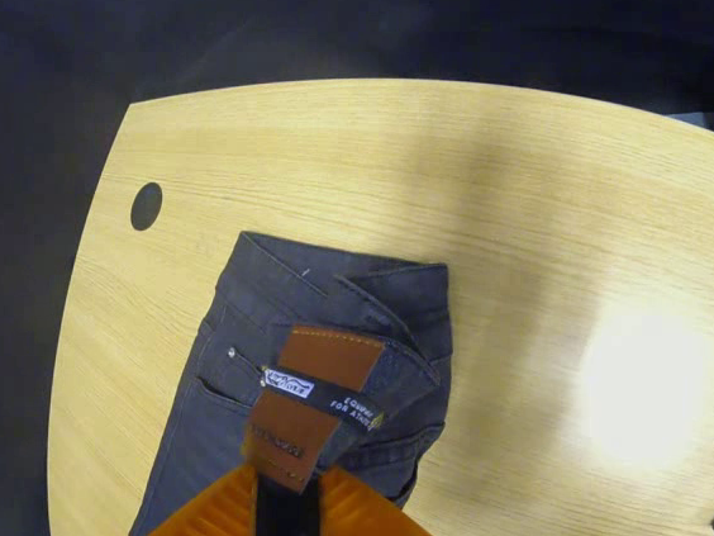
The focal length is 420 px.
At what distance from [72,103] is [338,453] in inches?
20.31

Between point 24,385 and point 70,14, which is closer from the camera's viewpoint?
point 70,14

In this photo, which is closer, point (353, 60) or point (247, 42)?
point (247, 42)

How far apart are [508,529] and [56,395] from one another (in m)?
0.551

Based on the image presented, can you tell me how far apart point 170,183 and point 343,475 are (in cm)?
35.3

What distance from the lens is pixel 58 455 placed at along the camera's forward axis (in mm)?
400

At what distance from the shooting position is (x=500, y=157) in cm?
23.3

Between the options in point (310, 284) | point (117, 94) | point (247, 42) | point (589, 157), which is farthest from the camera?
point (247, 42)

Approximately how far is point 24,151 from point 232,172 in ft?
0.888

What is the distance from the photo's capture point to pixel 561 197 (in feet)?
0.700

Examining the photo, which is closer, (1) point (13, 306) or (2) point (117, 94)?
(1) point (13, 306)

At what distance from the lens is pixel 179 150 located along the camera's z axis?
372mm

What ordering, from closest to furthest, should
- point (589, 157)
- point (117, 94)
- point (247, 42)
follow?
1. point (589, 157)
2. point (117, 94)
3. point (247, 42)

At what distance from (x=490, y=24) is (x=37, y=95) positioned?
0.750 metres

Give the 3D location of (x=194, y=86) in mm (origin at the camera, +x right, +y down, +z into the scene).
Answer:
(-225, -311, 514)

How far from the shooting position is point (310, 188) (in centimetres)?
29.1

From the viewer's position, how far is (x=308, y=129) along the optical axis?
303 millimetres

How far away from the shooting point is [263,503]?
0.099 metres

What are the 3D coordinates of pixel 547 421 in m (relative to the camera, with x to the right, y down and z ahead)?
(0.109, 0.091, 0.193)

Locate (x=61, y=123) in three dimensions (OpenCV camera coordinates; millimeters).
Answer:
(-341, -209, 366)

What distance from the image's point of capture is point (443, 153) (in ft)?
0.822

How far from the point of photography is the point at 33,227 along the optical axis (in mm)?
367

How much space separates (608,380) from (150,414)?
37.1 cm
